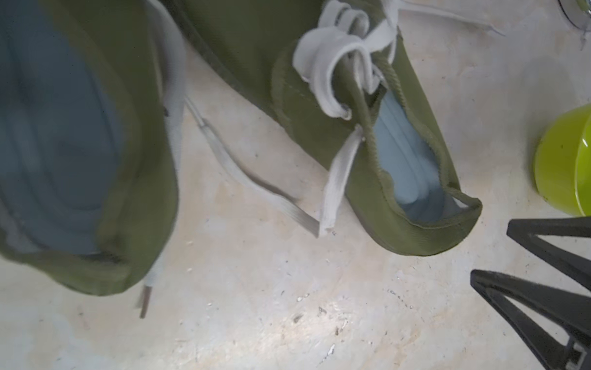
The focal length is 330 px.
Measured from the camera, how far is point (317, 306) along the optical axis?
9.61 inches

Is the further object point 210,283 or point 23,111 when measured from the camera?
point 210,283

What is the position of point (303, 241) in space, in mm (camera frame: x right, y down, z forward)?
(6, 39, 235)

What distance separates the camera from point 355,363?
0.264m

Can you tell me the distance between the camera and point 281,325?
0.232 metres

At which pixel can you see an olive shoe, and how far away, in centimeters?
[276,22], 16.6 centimeters

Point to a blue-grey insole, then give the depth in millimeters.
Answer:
[32, 103], 145 millimeters

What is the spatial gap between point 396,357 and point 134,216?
0.819 ft

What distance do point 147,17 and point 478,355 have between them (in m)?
0.389

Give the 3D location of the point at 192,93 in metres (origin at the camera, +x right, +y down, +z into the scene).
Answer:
(-0.060, -0.050, 0.195)

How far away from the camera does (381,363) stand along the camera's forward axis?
0.905 ft

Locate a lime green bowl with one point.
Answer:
(581, 164)

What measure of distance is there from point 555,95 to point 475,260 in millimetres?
187

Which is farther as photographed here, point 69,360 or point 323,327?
point 323,327

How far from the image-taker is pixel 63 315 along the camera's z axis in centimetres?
17.5

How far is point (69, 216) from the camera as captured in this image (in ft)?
0.501

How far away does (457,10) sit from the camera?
0.910ft

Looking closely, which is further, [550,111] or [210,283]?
[550,111]

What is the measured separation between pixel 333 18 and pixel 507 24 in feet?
0.793

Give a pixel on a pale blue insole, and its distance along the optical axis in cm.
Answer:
(411,167), 21.5 cm

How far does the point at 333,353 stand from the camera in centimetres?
25.4
